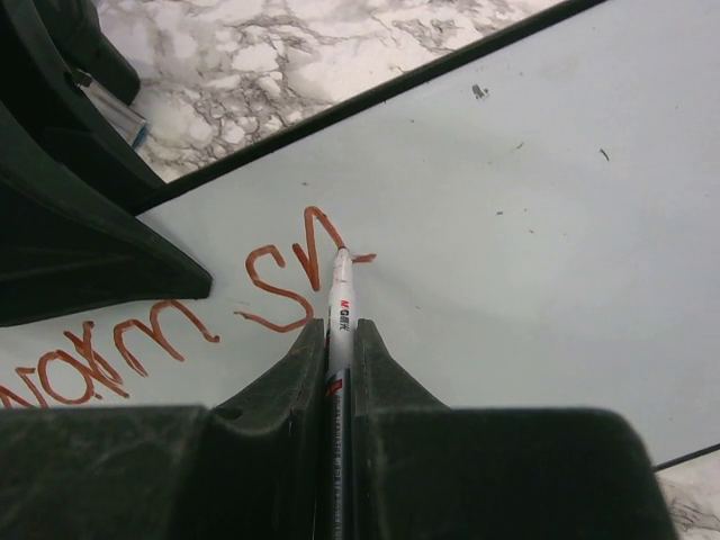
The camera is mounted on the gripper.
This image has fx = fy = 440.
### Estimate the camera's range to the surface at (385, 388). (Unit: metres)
around 0.087 metres

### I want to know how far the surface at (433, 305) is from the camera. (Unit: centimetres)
around 20.7 centimetres

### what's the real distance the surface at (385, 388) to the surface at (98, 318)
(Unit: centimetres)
around 15.8 centimetres

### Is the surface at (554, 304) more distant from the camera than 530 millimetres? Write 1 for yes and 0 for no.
0

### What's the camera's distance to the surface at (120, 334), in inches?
around 7.7 inches

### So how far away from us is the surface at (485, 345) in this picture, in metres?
around 0.222 metres

